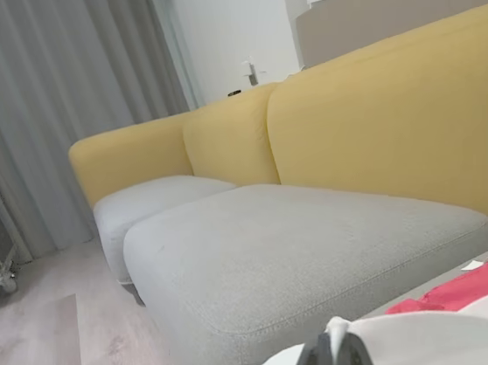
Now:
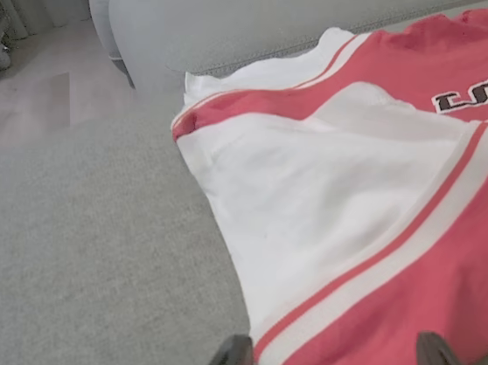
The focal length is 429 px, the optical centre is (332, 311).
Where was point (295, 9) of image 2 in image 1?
[324, 261]
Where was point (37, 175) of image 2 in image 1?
out of view
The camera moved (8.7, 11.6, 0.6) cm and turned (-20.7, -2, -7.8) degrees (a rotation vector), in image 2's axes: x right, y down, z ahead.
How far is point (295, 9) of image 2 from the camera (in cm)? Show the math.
In image 1: (324, 261)
Lens distortion: too large to triangulate
Estimated depth ≈ 58.4 cm
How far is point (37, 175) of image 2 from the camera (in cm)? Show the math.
In image 1: out of view, so can't triangulate
Estimated depth ≈ 26.2 cm
